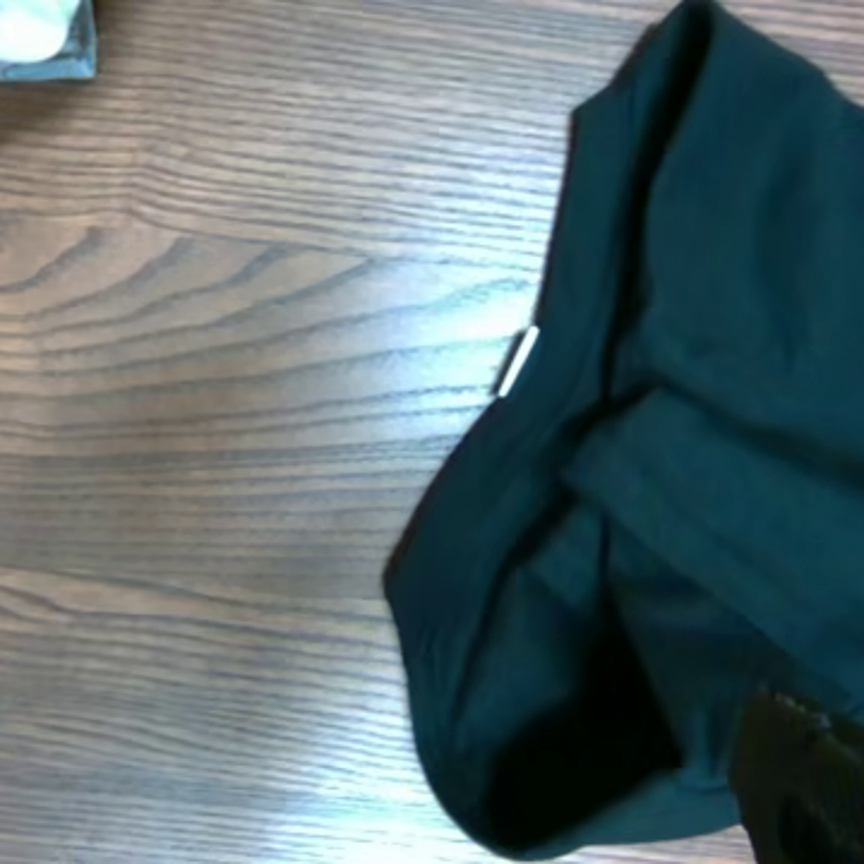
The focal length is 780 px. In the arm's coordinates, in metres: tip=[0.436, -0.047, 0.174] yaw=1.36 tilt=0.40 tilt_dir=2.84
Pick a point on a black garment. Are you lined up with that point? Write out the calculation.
Black garment: at (781, 493)
Spot straight below the gripper: (342, 503)
Gap right in the picture: about 0.156 m
Gap up in the picture: about 0.005 m
Picture right, in the arm's axes = (cos(yaw), sin(yaw)) = (cos(1.36), sin(1.36)) = (0.209, 0.978)
Picture up, in the arm's axes = (-sin(yaw), cos(yaw)) = (-0.978, 0.209)
Move = gap right * picture right + gap up * picture up = 0.156 * (0.209, 0.978) + 0.005 * (-0.978, 0.209) = (0.028, 0.154) m
Goal = tip + move = (0.436, -0.047) + (0.028, 0.154) = (0.464, 0.107) m
Length of the move = sqrt(0.028^2 + 0.154^2) = 0.157 m
Lined up (within 0.02 m)? 0.157 >= 0.02, so no
